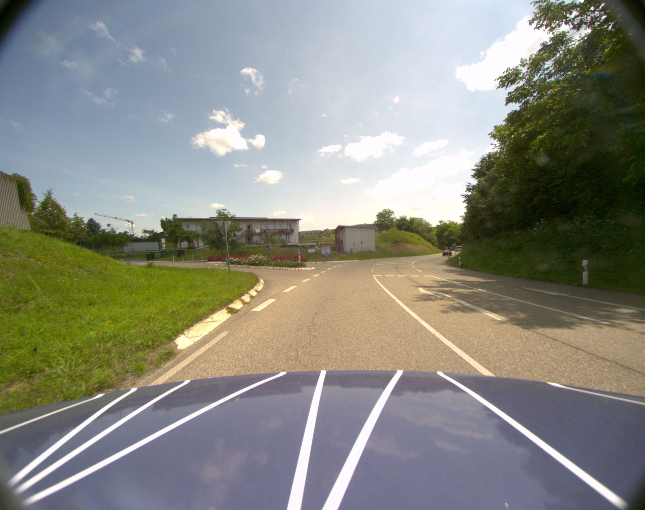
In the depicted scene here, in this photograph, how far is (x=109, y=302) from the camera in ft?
19.9

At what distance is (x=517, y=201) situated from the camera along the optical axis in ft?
52.3

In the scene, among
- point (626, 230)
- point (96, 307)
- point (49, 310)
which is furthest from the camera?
point (626, 230)

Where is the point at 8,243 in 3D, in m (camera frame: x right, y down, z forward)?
(-9.66, -0.43, 6.94)

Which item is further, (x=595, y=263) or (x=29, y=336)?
(x=595, y=263)

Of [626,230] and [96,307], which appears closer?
[96,307]

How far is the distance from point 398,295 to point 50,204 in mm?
35768

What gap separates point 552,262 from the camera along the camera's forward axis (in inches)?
493

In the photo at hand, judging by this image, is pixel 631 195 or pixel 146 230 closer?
pixel 631 195

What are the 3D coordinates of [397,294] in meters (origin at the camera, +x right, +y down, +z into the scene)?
(2.76, 1.41, 8.51)

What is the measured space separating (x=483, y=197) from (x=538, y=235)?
7180mm

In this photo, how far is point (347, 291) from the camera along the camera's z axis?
933cm

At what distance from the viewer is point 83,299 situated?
5712mm

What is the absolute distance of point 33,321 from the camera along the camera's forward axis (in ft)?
13.9

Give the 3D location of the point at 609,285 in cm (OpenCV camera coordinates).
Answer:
(1136, 110, 900)

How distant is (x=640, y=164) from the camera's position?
8.66 meters

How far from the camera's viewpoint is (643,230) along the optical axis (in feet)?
30.1

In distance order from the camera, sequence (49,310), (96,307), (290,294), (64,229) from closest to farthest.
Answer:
(49,310) → (96,307) → (290,294) → (64,229)

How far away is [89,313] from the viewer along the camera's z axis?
5.30 m

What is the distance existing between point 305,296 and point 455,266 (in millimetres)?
22487

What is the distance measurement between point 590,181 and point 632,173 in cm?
447

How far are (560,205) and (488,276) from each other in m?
5.93

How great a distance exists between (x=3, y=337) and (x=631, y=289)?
16900mm
